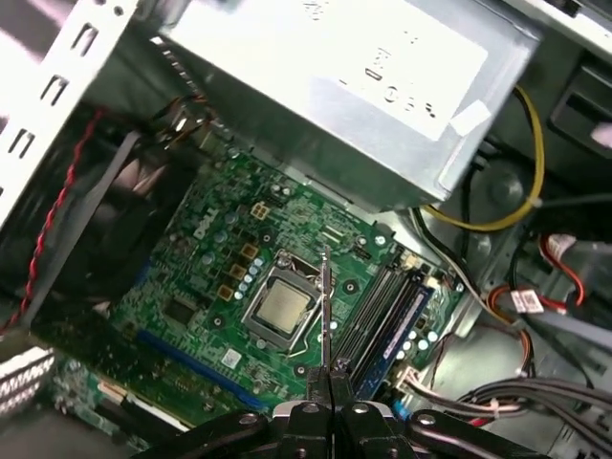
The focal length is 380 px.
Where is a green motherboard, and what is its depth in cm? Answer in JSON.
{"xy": [236, 255], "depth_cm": 29.3}
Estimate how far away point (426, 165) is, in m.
0.153
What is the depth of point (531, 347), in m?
0.267
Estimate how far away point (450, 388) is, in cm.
31.4
